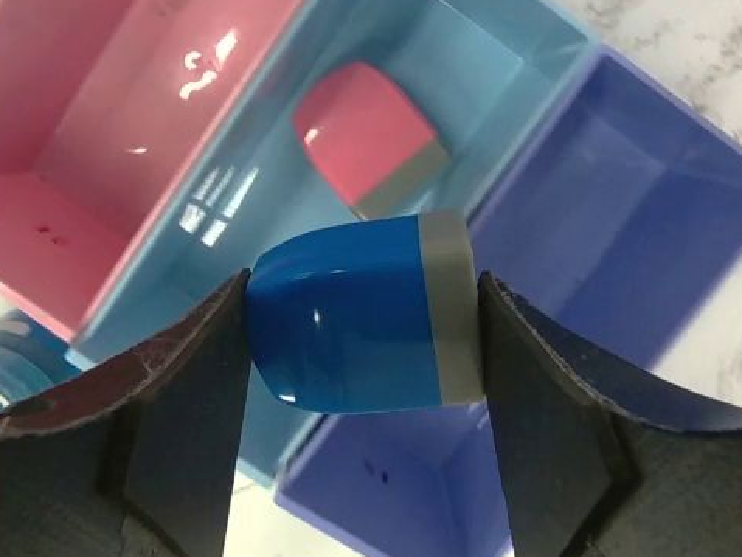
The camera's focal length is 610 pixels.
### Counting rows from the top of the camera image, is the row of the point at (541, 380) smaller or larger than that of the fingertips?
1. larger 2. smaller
1

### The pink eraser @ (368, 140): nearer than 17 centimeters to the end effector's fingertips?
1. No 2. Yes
2

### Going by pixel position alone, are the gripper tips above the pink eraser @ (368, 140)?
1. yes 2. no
2

